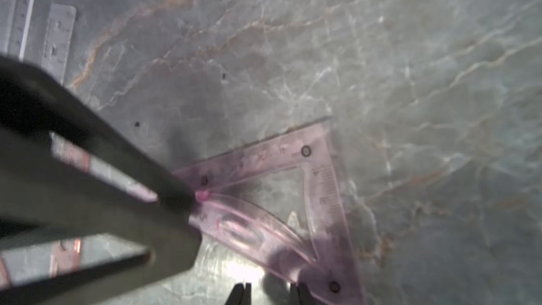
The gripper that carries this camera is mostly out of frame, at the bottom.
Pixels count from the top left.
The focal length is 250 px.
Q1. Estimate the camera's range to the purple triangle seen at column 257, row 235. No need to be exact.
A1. 11 centimeters

